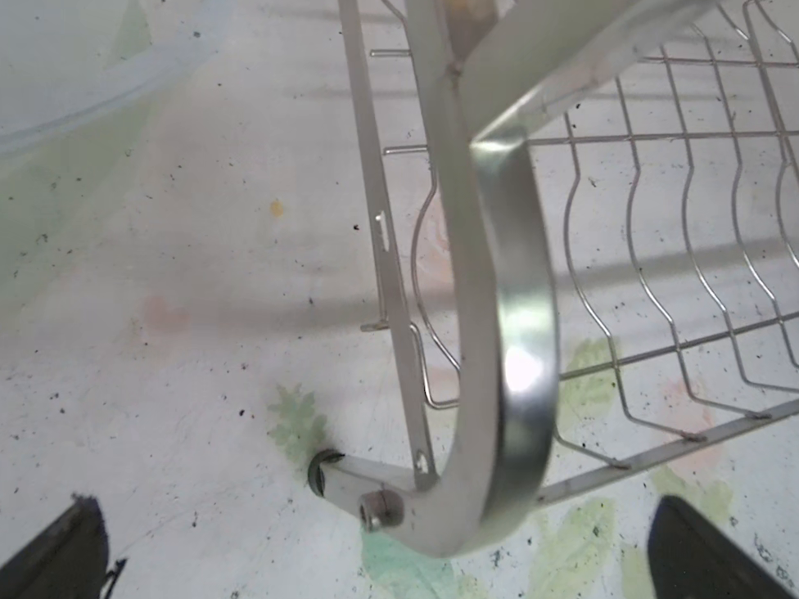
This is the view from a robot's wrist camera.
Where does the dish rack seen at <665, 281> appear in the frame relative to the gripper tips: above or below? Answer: above
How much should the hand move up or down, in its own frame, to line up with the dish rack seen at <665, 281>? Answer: 2.9 in down
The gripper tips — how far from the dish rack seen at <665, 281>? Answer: about 10.2 in
